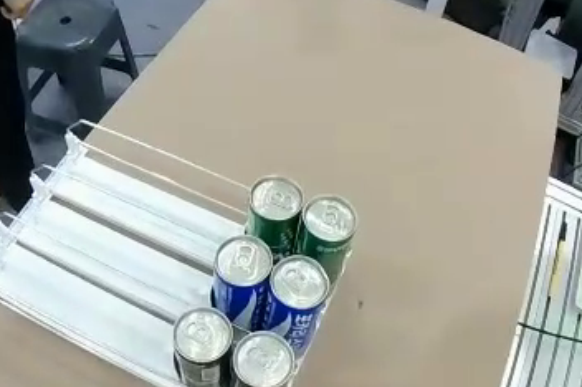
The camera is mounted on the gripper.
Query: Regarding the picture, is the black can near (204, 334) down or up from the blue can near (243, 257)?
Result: Down.
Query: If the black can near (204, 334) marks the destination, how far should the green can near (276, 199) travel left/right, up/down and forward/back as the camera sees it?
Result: Left: 6.6 centimeters, then down: 11.8 centimeters, then back: 5.3 centimeters.
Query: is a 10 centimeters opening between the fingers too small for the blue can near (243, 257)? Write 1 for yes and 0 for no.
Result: 0
